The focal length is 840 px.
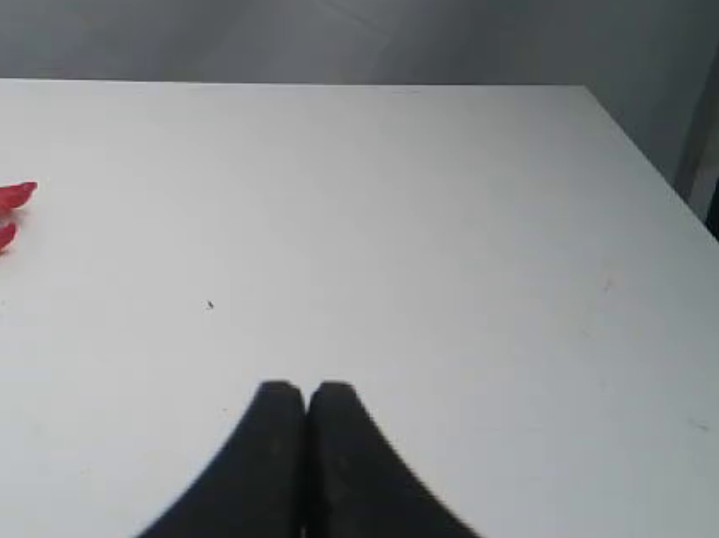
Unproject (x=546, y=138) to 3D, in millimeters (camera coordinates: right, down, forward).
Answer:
(133, -94, 616)

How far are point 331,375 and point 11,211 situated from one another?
225mm

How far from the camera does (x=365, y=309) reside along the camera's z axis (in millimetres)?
433

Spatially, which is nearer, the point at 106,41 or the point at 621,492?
the point at 621,492

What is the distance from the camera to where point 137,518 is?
0.31 metres

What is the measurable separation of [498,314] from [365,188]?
13.9cm

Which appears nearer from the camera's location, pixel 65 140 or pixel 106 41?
pixel 65 140

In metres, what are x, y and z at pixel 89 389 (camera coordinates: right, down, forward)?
(-0.120, 0.054, 0.367)

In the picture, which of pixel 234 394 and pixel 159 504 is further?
pixel 234 394

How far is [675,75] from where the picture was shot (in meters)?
0.87

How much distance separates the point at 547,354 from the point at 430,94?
31.0 cm

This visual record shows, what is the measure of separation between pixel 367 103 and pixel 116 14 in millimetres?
323

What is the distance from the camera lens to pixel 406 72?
0.86 m

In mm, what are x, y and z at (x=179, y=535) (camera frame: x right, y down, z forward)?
(-16, 24, 75)

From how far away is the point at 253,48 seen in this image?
84.3 centimetres

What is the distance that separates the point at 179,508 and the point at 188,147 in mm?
504

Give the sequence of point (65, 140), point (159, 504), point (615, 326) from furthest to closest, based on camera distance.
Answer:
point (65, 140) → point (615, 326) → point (159, 504)

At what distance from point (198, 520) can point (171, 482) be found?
0.27 meters

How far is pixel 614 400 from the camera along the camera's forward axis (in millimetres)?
395

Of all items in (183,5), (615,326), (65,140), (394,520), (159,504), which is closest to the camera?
(394,520)

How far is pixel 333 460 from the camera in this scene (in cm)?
9.3

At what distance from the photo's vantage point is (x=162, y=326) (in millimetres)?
407

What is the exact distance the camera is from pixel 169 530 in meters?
0.08
